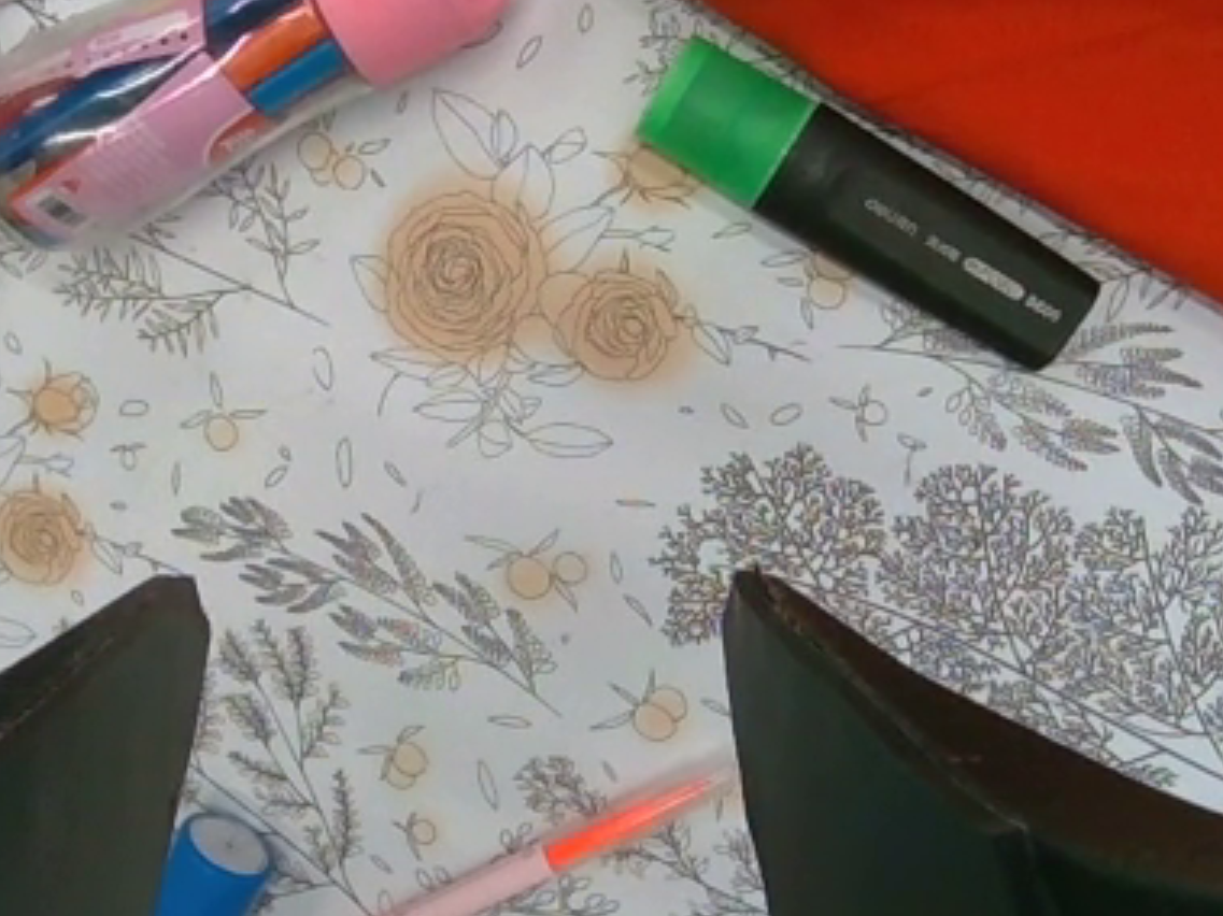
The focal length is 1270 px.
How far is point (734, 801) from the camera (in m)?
0.315
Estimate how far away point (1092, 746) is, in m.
0.293
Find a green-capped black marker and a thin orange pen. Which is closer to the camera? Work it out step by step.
Green-capped black marker: pixel (753, 137), depth ~ 27.7 cm
Thin orange pen: pixel (617, 827), depth ~ 31.8 cm
Compare the depths: 27.7 < 31.8
Closer to the camera: green-capped black marker
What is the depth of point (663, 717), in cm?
31.7
